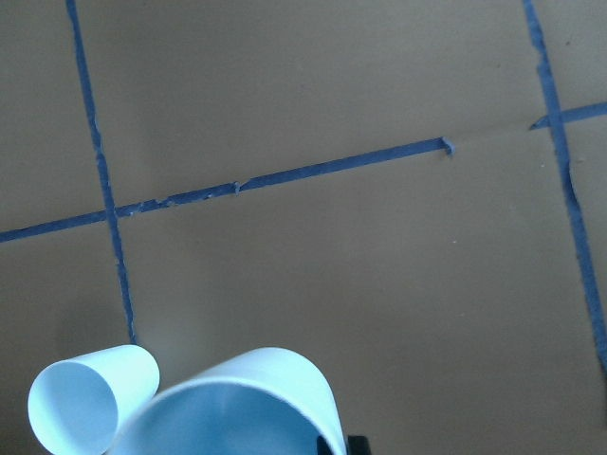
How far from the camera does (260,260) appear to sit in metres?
0.390

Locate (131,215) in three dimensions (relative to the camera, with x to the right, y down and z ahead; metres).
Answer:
(-0.162, -0.010, 0.410)

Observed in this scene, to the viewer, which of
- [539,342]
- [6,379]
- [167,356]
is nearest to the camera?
[539,342]

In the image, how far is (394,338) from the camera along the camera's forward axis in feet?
1.219

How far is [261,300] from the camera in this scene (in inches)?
15.35

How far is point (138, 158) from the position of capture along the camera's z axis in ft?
1.338

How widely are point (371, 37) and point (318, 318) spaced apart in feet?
0.803

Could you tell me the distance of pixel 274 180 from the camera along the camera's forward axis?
1.270 feet

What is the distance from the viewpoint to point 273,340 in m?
0.389

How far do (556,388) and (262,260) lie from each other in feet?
0.861

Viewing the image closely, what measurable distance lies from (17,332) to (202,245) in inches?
8.32

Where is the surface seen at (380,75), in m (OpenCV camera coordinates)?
(0.064, -0.128, 0.372)

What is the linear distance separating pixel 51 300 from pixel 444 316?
366 mm

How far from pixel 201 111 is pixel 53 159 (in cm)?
15.6

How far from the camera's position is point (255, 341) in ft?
1.283

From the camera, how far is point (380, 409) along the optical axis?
0.374 m

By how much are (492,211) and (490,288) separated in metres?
0.063

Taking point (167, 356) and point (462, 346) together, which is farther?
point (167, 356)

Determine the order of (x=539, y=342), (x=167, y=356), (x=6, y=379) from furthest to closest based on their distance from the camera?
(x=6, y=379) → (x=167, y=356) → (x=539, y=342)

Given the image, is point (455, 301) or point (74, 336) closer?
point (455, 301)

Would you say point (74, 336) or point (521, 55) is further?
point (74, 336)

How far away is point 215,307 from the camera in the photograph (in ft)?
1.302

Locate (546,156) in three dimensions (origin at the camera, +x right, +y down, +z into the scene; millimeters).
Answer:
(194, -55, 351)
